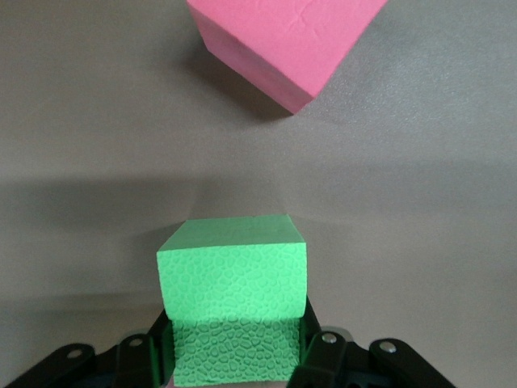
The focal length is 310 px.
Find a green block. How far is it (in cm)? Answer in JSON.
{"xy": [227, 268], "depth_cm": 12.7}
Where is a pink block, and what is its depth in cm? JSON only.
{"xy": [286, 44], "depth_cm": 11.2}
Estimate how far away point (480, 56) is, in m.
0.17
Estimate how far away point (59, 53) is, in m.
0.16
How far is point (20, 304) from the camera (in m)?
0.18
